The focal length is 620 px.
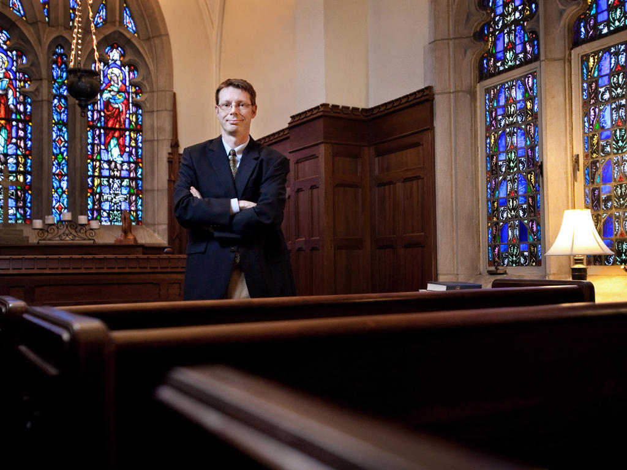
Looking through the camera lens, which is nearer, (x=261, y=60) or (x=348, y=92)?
(x=348, y=92)

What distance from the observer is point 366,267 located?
25.2 ft

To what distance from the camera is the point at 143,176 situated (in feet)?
36.7

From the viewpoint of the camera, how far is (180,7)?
11195 mm

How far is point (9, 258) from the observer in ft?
19.5

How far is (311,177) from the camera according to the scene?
7.89 metres

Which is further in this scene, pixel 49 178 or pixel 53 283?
pixel 49 178

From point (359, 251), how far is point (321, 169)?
1118 mm

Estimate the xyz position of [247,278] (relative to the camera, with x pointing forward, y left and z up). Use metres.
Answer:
(2.07, 0.22, -0.15)

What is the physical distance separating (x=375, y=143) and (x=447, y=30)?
5.26 ft

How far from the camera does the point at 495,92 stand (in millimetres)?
6508

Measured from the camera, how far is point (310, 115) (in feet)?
25.8

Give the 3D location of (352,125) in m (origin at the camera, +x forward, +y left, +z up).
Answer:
(7.78, -0.50, 1.38)

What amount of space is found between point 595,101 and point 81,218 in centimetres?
764

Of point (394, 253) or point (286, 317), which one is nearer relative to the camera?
point (286, 317)

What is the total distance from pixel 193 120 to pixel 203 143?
9185 millimetres

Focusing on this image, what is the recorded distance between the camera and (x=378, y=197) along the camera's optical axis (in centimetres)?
764

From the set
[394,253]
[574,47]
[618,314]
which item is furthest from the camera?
[394,253]

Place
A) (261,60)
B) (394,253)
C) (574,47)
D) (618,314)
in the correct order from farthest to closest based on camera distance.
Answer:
1. (261,60)
2. (394,253)
3. (574,47)
4. (618,314)

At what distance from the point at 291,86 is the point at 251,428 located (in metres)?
8.89

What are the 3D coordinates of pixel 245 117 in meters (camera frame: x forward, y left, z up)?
(2.21, 0.24, 0.42)

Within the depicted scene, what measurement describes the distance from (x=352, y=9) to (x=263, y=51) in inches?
91.3

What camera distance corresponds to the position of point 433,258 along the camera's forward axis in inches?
263
